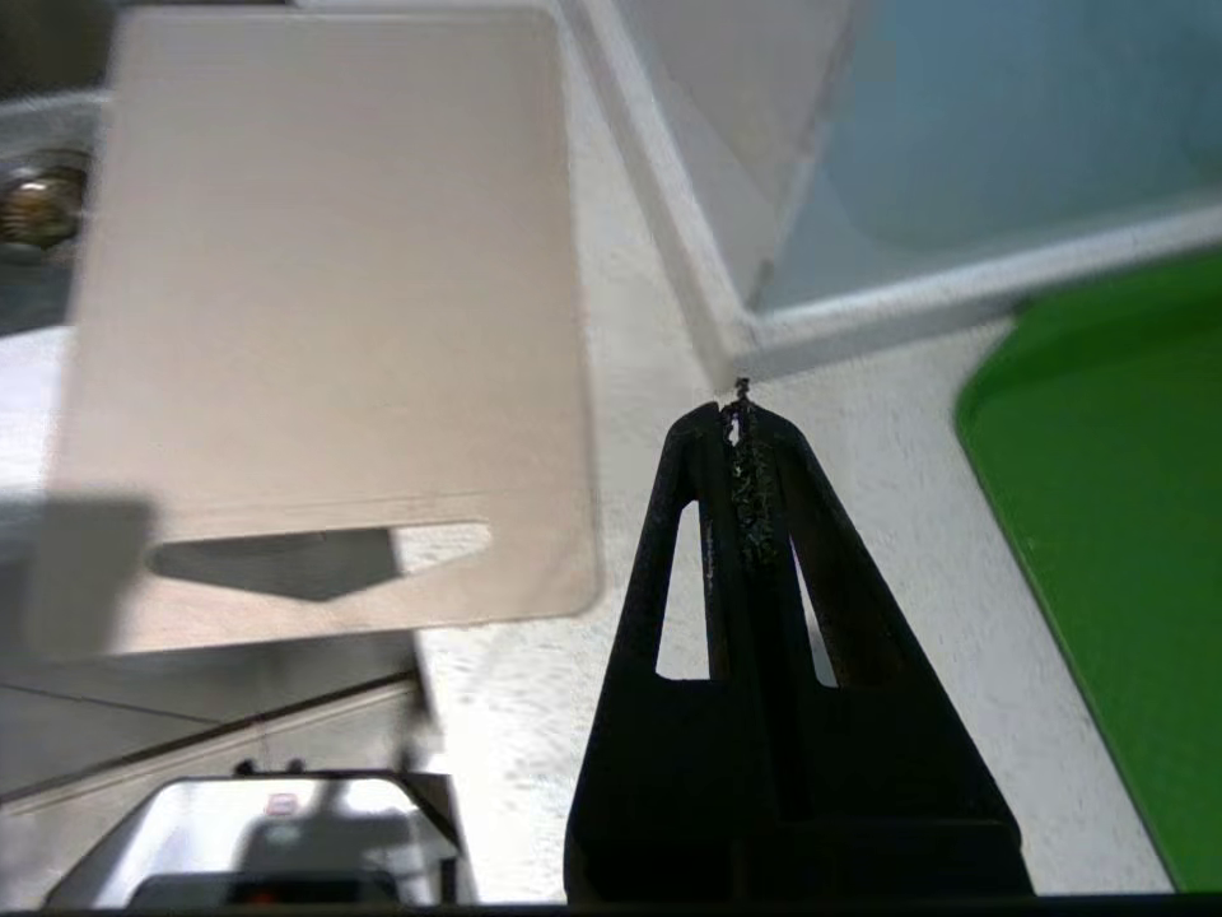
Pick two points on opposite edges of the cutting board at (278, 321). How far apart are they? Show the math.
Physical size: about 24.6 cm
Edges: (76, 334), (577, 302)
Size in the image = sqrt((577 - 76)^2 + (334 - 302)^2) = 502 px
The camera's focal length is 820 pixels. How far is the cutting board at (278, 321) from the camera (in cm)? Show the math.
Depth = focal length * physical size / size in the image = 820 * 24.6 / 502 = 40.2 cm
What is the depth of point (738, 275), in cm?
37.6
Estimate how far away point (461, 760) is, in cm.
33.1
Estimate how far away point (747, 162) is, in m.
0.332
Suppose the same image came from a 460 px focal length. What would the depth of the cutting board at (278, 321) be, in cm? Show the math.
Depth = focal length * physical size / size in the image = 460 * 24.6 / 502 = 22.5 cm
